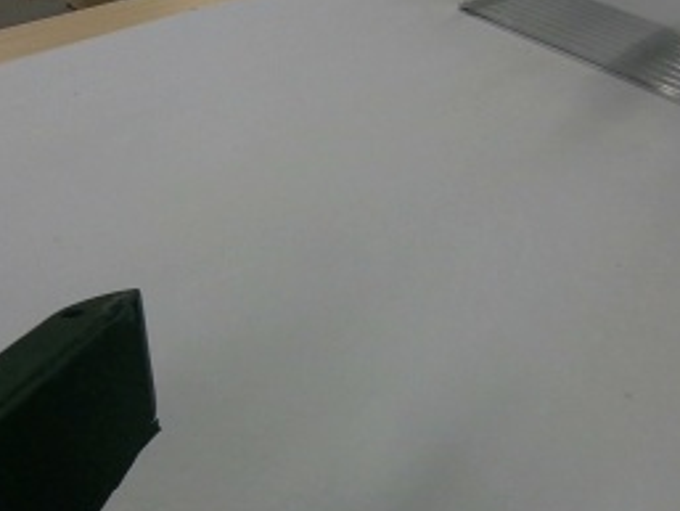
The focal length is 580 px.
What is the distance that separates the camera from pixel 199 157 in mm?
280

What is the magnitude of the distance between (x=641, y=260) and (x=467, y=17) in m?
0.24

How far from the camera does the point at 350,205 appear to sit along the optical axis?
0.26 meters

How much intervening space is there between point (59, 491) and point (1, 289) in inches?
6.92

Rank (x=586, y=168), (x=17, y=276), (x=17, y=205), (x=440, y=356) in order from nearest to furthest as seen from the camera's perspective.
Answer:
(x=440, y=356) < (x=17, y=276) < (x=17, y=205) < (x=586, y=168)

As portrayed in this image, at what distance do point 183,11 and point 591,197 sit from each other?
0.29 meters

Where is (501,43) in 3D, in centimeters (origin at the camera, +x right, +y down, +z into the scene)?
(10.8, -14.1, 37.8)

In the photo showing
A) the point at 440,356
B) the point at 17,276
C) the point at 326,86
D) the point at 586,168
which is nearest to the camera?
the point at 440,356

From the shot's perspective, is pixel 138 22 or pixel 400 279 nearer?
pixel 400 279

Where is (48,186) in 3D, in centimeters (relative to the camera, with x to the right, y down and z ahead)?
(-12.7, -3.0, 26.2)

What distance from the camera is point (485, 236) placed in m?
0.25

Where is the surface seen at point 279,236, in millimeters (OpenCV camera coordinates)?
(-25, -8, 243)

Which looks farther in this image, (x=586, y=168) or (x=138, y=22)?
(x=138, y=22)

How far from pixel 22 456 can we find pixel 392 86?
30.4 centimetres

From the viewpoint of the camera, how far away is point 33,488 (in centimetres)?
6.5

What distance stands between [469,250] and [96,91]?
21.9 cm

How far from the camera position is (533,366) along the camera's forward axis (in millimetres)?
198

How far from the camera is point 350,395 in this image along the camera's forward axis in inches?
7.47

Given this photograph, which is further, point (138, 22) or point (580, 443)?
point (138, 22)

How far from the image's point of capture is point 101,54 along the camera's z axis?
13.72 inches

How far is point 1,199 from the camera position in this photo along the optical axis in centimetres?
25.4

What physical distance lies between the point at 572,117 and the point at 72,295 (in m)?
0.27

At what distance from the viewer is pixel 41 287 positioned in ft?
0.72
